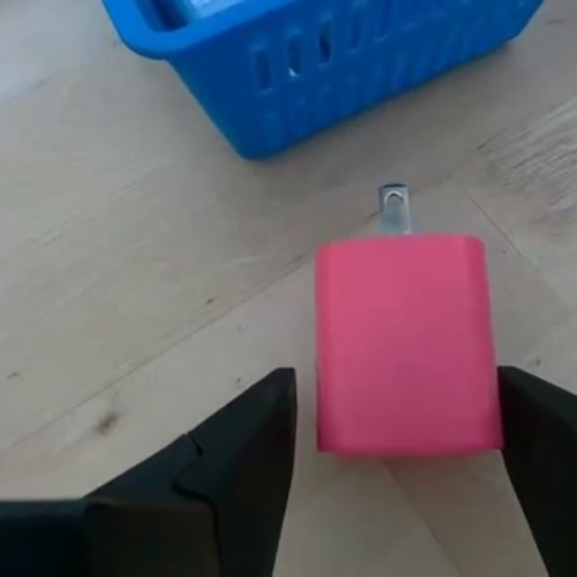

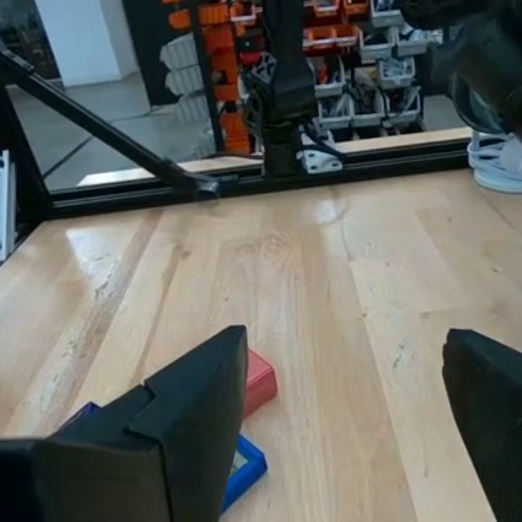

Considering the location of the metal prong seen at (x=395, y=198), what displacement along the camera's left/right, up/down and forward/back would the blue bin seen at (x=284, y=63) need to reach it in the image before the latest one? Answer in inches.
1.0 right, 0.9 down and 1.0 forward
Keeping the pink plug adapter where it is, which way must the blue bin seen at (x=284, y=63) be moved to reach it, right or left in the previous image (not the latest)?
right
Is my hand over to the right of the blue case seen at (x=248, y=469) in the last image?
yep
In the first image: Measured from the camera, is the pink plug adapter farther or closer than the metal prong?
closer
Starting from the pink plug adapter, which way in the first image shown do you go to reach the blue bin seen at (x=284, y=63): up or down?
up
